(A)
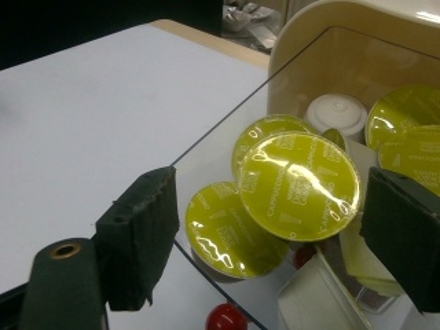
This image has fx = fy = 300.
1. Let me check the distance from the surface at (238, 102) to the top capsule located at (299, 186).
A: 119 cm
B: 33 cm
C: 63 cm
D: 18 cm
B
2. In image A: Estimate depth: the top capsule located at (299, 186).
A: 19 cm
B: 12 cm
B
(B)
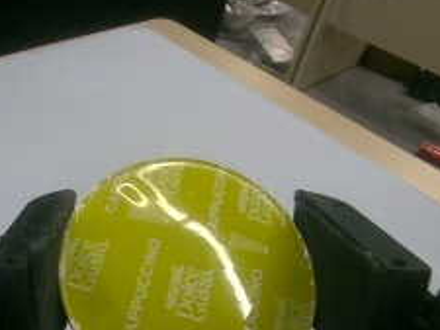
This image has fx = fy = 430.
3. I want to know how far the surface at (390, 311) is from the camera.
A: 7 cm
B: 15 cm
A
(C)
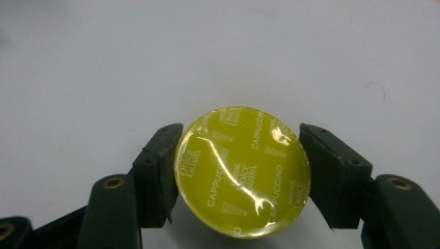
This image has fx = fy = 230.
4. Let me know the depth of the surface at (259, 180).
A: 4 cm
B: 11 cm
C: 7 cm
C
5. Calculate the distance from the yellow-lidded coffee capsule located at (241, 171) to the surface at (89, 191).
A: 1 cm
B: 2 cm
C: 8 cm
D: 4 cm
C
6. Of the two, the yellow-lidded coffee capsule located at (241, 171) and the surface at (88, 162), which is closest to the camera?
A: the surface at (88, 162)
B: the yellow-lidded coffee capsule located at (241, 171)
B
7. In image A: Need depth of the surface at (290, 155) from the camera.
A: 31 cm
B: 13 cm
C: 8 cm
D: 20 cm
B
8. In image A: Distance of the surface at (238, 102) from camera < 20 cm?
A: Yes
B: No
B
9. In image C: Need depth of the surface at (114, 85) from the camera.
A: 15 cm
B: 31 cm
A
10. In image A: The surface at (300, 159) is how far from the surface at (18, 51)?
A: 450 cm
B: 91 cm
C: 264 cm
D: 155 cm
B
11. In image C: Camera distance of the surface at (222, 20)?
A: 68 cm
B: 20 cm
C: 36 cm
B
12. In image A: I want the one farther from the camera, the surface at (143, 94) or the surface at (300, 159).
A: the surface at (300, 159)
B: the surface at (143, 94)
B
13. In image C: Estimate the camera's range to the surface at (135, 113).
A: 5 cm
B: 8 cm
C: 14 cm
C
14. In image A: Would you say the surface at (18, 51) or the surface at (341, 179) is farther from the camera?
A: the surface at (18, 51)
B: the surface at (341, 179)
A
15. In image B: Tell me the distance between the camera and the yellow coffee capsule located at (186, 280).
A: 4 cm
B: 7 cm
B
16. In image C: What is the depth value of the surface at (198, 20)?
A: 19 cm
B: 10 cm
A
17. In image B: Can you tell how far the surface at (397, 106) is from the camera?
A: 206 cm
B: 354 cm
A
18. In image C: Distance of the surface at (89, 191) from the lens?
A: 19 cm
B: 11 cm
B
